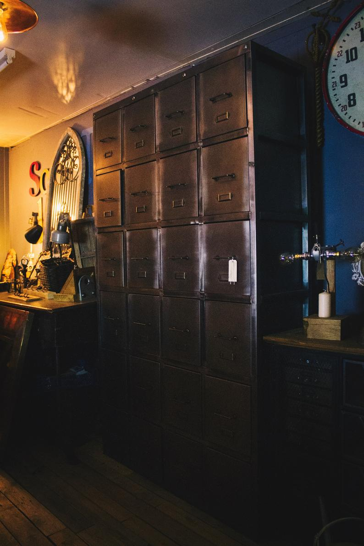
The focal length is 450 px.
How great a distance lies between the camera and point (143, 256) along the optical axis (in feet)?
9.43

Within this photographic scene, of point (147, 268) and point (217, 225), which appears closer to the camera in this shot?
point (217, 225)

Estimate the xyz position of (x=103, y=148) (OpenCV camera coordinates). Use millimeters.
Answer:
(-560, -885, 3184)

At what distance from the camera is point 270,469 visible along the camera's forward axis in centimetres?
231

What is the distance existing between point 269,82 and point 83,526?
2590mm

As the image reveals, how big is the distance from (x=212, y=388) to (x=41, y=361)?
1.86 metres

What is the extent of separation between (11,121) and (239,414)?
4.23m

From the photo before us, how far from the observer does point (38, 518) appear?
8.33 feet

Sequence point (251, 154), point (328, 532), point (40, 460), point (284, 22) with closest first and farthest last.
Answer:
point (328, 532) < point (251, 154) < point (284, 22) < point (40, 460)

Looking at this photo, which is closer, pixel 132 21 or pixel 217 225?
pixel 217 225

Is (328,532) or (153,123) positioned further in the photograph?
(153,123)

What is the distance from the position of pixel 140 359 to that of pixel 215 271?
2.91 feet

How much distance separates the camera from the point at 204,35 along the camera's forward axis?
3.04m

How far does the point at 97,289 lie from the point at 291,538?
198 centimetres

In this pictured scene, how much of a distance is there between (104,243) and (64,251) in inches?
56.6

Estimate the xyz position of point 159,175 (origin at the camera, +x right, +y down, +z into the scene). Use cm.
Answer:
(-14, -60, 272)

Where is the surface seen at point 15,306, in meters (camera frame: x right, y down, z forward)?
(-1.38, 0.27, 3.70)

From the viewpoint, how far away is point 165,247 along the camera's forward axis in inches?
106

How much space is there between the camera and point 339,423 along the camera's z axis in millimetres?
2059

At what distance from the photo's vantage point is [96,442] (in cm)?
355

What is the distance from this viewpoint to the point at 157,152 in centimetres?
273

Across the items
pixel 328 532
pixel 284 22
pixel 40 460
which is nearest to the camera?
pixel 328 532

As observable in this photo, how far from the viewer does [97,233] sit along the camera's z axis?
3.26m
